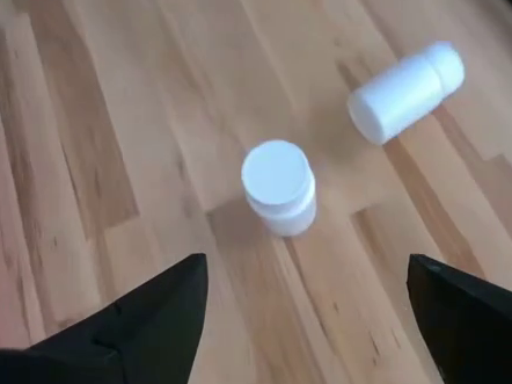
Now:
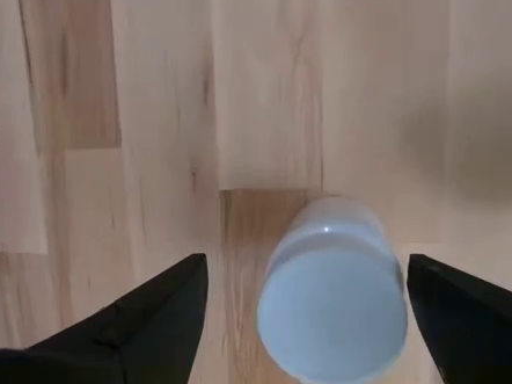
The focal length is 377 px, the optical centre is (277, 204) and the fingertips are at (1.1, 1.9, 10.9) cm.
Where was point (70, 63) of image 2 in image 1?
[100, 180]
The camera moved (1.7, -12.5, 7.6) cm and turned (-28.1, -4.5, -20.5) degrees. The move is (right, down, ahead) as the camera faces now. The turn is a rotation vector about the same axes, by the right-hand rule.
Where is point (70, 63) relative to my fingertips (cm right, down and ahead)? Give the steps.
In image 1: (100, 180)
Lens distortion: small
Corrected for the turn = (100, 180) rotated by (28.1, 4.5, 20.5) degrees = (161, -93)
Parallax in y = -93 - 63 = -156 px
Pixels from centre = -93 - 204 = -297 px
Depth = (focal length · move down - pixels from centre · move ahead) / parallax = (377 · (-12.5) - (-297) · 7.6) / (-156) = (-4712.5 - (-2257.2)) / (-156) = -2455.3 / (-156) = 15.7 cm
Right of the camera ≈ -8.8 cm
Down from the camera ≈ -5.9 cm
From the fingertips = (right, down, depth) - fingertips = (-8.8, -5.9, 15.7) - (1.1, 1.9, 10.9) = (-9.9, -7.8, 4.8) cm
Would closing now pinch that exact spot? no
